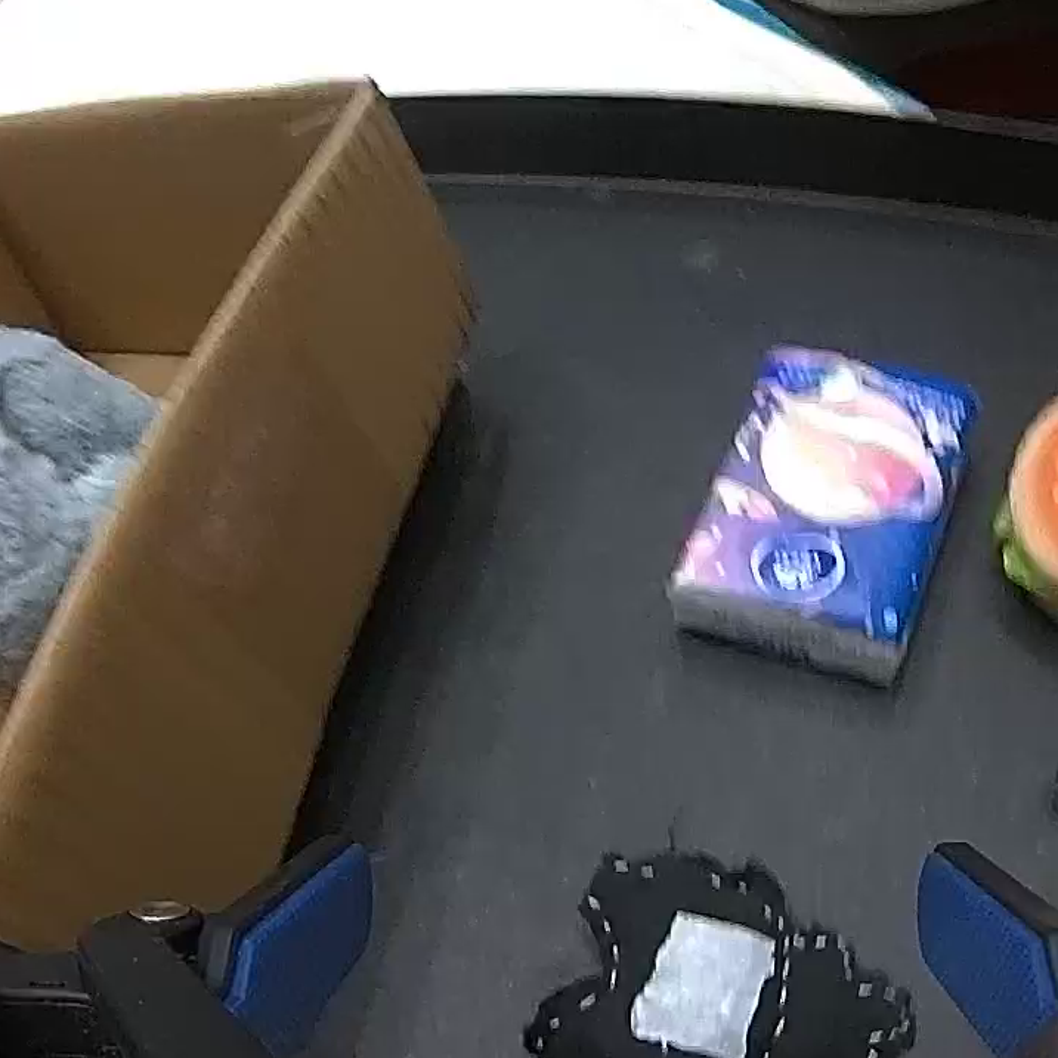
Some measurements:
The blue card pack at (813,545) is approximately 2.1 inches in width.
From where the picture was taken, the black tray at (525,720) is about 9.7 inches away.
The brown cardboard box at (188,226) appears at a camera distance of 10.8 inches.
